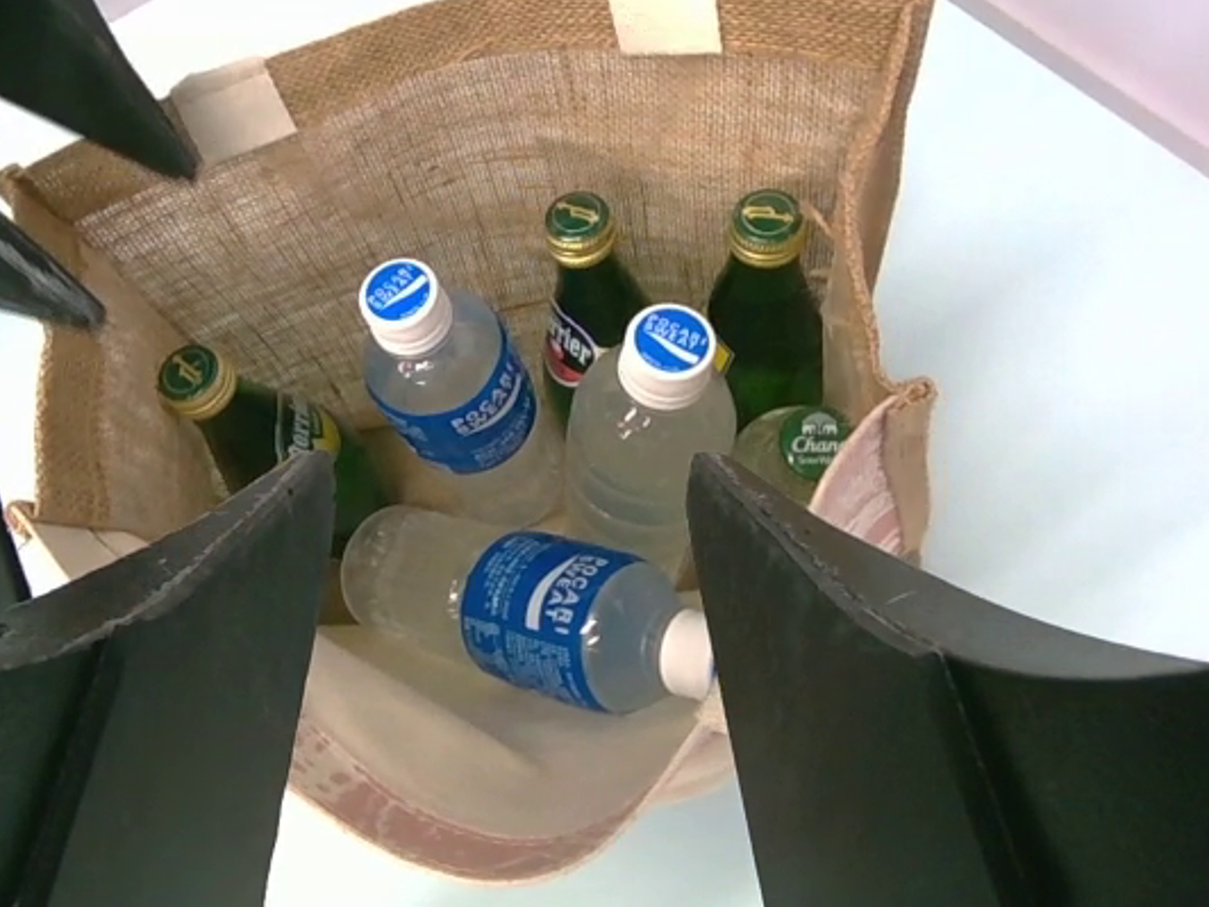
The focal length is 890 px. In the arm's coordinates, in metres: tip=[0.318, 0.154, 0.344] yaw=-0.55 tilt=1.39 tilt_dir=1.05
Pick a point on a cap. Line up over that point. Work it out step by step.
Cap: at (666, 362)
Spot straight below the gripper: (601, 677)
Offset right in the image ≈ 0.031 m
Offset up in the image ≈ 0.083 m
Image right, in the arm's axes = (cos(yaw), sin(yaw)) = (cos(-0.55), sin(-0.55)) = (0.853, -0.523)
Image up, in the arm's axes = (-sin(yaw), cos(yaw)) = (0.523, 0.853)
Move = offset right × image right + offset up × image up = 0.031 × (0.853, -0.523) + 0.083 × (0.523, 0.853) = (0.070, 0.055) m
Goal = tip + move = (0.318, 0.154) + (0.070, 0.055) = (0.388, 0.209) m
Length of the move = √(0.070² + 0.055²) = 0.089 m
Lined up before moving (within 0.02 m)? 0.089 ≥ 0.02, so no
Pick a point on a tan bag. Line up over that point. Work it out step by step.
Tan bag: at (423, 132)
Spot straight below the gripper: (601, 677)
Offset right in the image ≈ -0.056 m
Offset up in the image ≈ 0.201 m
Image right, in the arm's axes = (cos(yaw), sin(yaw)) = (cos(-0.55), sin(-0.55)) = (0.853, -0.523)
Image up, in the arm's axes = (-sin(yaw), cos(yaw)) = (0.523, 0.853)
Move = offset right × image right + offset up × image up = -0.056 × (0.853, -0.523) + 0.201 × (0.523, 0.853) = (0.057, 0.201) m
Goal = tip + move = (0.318, 0.154) + (0.057, 0.201) = (0.375, 0.355) m
Length of the move = √(0.057² + 0.201²) = 0.209 m
Lined up before moving (within 0.02 m)? 0.209 ≥ 0.02, so no
